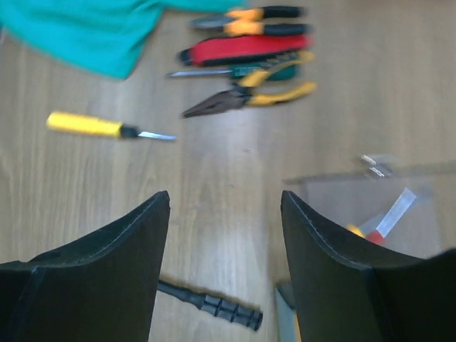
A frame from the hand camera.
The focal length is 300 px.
Suppose the robot picks up the green-handled screwdriver at (237,71), then the yellow-handled screwdriver at (63,121). Which way does its hand move between the picks, right or left?
Answer: Left.
In an unmirrored copy of the camera image, which side of the yellow-handled screwdriver at (63,121) would the green-handled screwdriver at (237,71) appear on: left or right?
Answer: Right.
